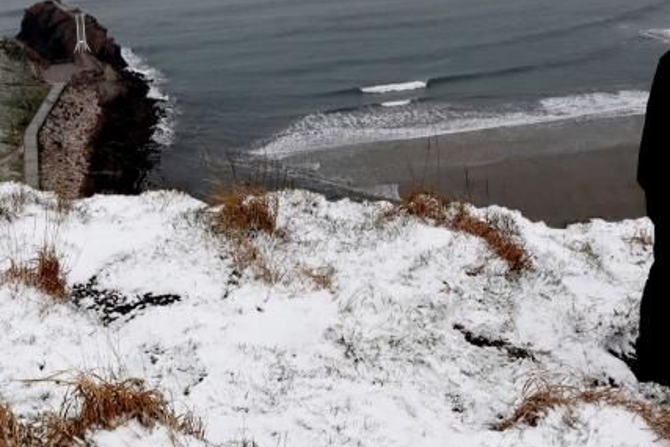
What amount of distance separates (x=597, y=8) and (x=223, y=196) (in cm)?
4153

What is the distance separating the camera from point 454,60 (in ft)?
119

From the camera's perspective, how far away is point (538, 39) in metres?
39.1

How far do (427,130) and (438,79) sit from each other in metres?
6.33

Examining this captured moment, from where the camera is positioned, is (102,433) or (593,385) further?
(593,385)

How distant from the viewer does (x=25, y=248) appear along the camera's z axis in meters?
6.21

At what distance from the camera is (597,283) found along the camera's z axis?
23.4ft

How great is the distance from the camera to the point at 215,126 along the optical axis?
30126 mm

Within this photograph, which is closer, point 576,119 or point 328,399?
point 328,399

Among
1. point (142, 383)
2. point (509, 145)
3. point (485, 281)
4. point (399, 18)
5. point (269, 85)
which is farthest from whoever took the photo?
point (399, 18)

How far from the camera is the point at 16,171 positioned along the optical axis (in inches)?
920

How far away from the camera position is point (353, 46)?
39311 millimetres

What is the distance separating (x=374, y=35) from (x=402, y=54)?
13.2 feet

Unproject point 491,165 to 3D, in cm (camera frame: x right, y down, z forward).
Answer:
(457, -179, 2454)

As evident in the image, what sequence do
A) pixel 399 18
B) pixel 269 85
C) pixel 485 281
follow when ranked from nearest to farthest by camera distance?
pixel 485 281 < pixel 269 85 < pixel 399 18

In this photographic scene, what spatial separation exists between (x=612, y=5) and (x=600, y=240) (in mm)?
40325

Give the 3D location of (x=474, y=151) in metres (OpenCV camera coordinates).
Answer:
(4.31, -2.37, 25.96)

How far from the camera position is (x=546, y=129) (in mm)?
27686

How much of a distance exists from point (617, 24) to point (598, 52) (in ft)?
18.0

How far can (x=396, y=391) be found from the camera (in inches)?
191

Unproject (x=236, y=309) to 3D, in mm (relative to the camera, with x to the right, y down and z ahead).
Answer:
(-757, 652, 5531)

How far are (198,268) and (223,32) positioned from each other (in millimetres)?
38971

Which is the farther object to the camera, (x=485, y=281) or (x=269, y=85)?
(x=269, y=85)
